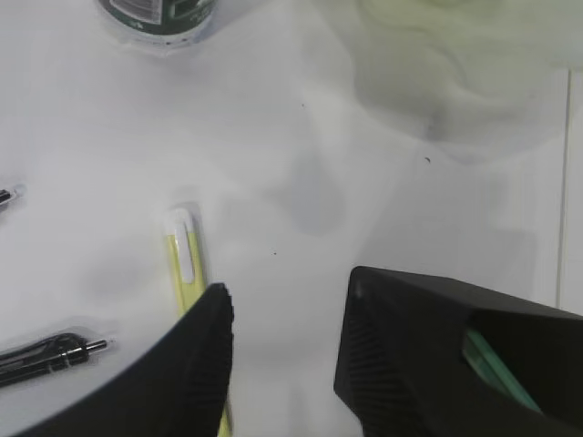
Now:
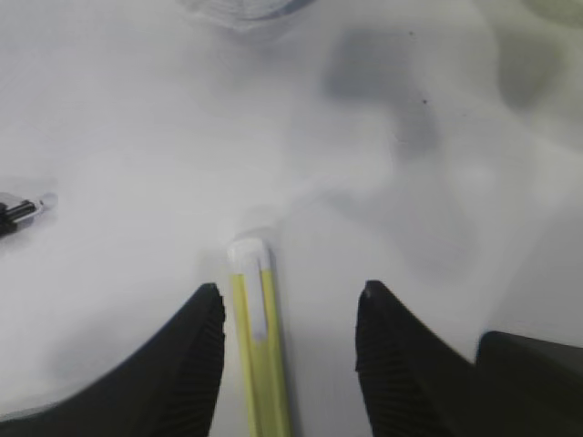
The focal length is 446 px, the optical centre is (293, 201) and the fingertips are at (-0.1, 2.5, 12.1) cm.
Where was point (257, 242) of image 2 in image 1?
[184, 212]
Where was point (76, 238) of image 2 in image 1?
[43, 216]
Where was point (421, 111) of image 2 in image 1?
[301, 113]
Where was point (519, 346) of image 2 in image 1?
[380, 275]
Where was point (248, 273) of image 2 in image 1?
[177, 234]
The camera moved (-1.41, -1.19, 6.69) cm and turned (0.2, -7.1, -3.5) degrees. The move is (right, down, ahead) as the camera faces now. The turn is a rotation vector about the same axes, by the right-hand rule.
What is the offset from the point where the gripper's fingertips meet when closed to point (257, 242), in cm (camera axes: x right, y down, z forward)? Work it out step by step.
In image 1: (184, 212)
Lens distortion: small
Without the rotation = (184, 212) rotated by (-0.2, 7.1, 3.5) degrees = (241, 208)
Parallax in y = 208 - 242 = -34 px
Pixels from centre = 208 - 201 = 7 px
Depth = (focal length × move down - pixels from centre × move ahead) / parallax = (446 × (-1.19) - 7 × 6.69) / (-34) = (-530.74 - 46.83) / (-34) = -577.57 / (-34) = 17.0 cm
Right of the camera = (x - centre x) × depth / focal length = (257 - 293) × 17.0 / 446 = -1.4 cm
Down from the camera = (y - centre y) × depth / focal length = (242 - 201) × 17.0 / 446 = 1.6 cm
Offset = (right, down, depth) - fingertips = (-1.4, 1.6, 17.0) - (-0.1, 2.5, 12.1) = (-1.3, -0.9, 4.9) cm
Is that point where the fingertips would close? no
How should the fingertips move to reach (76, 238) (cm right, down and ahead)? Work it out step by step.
In image 1: (43, 216)
Lens distortion: small
Without the rotation = (43, 216) rotated by (-0.2, 7.1, 3.5) degrees = (111, 204)
Parallax in x = 111 - 76 = 35 px
Pixels from centre = 111 - 293 = -182 px
Depth = (focal length × move right - pixels from centre × move ahead) / parallax = (446 × (-1.41) - (-182) × 6.69) / 35 = (-628.86 - (-1217.58)) / 35 = 588.72 / 35 = 16.8 cm
Right of the camera = (x - centre x) × depth / focal length = (76 - 293) × 16.8 / 446 = -8.2 cm
Down from the camera = (y - centre y) × depth / focal length = (238 - 201) × 16.8 / 446 = 1.4 cm
Offset = (right, down, depth) - fingertips = (-8.2, 1.4, 16.8) - (-0.1, 2.5, 12.1) = (-8.1, -1.1, 4.7) cm
Is that point where the fingertips would close? no
